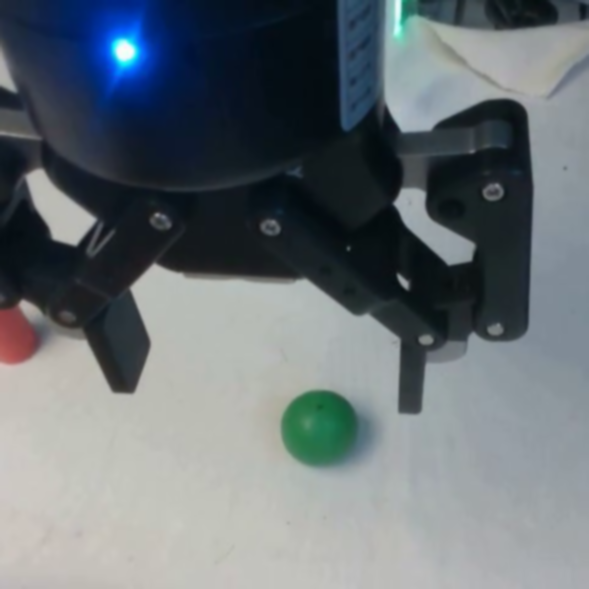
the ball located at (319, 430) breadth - 0.043 m
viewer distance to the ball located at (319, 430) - 0.410 m
